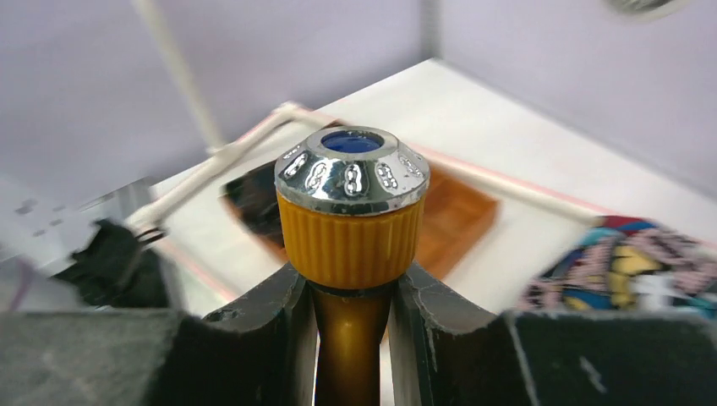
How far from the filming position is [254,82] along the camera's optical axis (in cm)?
74.3

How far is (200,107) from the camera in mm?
619

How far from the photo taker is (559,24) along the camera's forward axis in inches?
23.66

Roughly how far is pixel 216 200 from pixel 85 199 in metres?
0.276

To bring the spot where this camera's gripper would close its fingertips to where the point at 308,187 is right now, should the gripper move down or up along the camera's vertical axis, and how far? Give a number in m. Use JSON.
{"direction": "up", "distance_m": 0.021}

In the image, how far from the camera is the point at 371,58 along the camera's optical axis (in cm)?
84.8

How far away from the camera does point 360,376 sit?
109mm

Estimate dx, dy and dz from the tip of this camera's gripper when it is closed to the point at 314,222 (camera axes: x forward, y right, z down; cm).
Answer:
(-6.4, -0.8, -1.2)

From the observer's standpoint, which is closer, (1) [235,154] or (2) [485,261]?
(2) [485,261]

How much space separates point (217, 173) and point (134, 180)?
0.588 feet

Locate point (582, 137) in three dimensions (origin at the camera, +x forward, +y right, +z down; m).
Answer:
(0.623, 0.387, -0.115)

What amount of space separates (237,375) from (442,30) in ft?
3.058

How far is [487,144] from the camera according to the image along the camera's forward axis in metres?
0.650

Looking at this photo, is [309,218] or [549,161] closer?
[309,218]

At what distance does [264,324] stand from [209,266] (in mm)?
547

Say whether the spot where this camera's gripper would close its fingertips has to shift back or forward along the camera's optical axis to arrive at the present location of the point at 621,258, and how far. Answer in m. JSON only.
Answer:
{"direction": "forward", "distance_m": 0.249}

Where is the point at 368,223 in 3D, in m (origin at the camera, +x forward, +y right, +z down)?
(0.085, 0.003, 0.004)

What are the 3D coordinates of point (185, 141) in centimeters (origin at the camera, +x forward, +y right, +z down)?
(74.2, -34.9, -12.8)

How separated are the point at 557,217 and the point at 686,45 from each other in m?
0.271

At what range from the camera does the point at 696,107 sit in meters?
0.494

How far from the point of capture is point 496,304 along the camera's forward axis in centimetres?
45.2

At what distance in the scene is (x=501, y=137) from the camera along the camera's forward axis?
2.152ft

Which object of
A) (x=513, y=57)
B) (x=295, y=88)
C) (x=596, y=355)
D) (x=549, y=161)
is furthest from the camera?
(x=295, y=88)

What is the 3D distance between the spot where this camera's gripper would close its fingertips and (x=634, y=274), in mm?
381

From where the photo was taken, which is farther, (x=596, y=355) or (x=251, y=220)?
(x=251, y=220)

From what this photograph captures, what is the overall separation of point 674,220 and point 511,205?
0.667 feet

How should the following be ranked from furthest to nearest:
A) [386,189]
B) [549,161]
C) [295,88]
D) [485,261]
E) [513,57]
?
1. [295,88]
2. [513,57]
3. [549,161]
4. [485,261]
5. [386,189]
